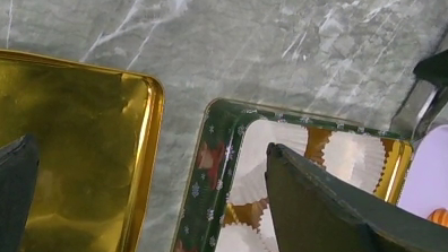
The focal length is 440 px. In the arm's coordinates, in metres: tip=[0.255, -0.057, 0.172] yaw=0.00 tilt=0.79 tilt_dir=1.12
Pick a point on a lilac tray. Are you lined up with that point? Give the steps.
Lilac tray: at (437, 184)
Spot straight below the gripper: (65, 81)
Offset right in the image ≈ 0.382 m
Offset up in the image ≈ -0.131 m
Image right, in the arm's axes = (cos(yaw), sin(yaw)) = (cos(0.00), sin(0.00)) = (1.000, 0.000)
Image up, in the arm's axes = (-sin(yaw), cos(yaw)) = (0.000, 1.000)
Move = offset right * image right + offset up * image up = 0.382 * (1.000, 0.000) + (-0.131) * (0.000, 1.000) = (0.382, -0.131) m
Goal = tip + move = (0.255, -0.057) + (0.382, -0.131) = (0.637, -0.188) m
Length of the move = sqrt(0.382^2 + (-0.131)^2) = 0.404 m
Lined up (within 0.02 m)? 0.404 >= 0.02, so no
